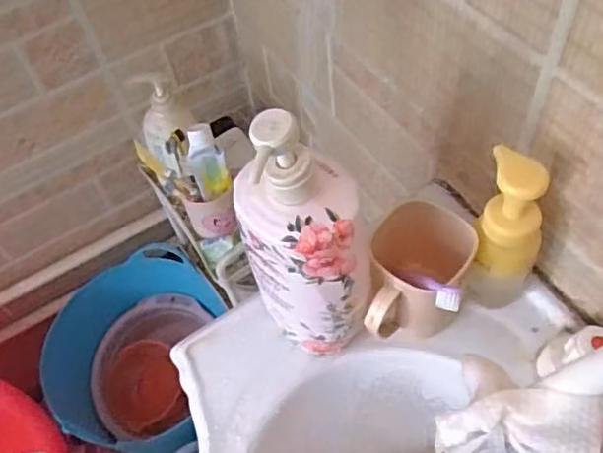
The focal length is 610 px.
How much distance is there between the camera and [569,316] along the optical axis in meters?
0.566

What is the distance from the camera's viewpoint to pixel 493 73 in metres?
0.510

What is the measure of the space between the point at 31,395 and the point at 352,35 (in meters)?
0.968

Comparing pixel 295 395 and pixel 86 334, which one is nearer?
pixel 295 395

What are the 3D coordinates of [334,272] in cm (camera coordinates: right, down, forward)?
(2.4, 3.3, 43.2)

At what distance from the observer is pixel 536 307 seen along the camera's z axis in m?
0.575

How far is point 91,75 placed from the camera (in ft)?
3.105

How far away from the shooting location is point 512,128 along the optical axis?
0.522m

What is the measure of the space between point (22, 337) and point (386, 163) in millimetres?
855

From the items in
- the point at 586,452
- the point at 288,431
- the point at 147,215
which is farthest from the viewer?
the point at 147,215

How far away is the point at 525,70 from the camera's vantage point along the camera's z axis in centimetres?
47.6

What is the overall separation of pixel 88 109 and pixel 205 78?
20.9cm

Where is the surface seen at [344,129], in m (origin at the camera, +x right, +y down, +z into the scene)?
(0.059, -0.135, 0.839)

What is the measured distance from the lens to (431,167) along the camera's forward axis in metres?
0.679

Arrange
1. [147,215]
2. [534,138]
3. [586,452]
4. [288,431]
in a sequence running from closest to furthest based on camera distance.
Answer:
[586,452] < [534,138] < [288,431] < [147,215]

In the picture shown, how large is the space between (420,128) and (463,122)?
3.19 inches

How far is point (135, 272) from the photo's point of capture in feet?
4.120

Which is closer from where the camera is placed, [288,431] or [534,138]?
[534,138]

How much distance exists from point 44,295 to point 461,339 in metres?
0.922

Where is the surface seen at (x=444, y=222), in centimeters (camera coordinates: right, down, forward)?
(12.8, -0.4, 53.9)

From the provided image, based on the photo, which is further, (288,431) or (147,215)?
(147,215)

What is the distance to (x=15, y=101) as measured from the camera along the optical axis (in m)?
0.915

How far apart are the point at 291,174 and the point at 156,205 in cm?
85.2
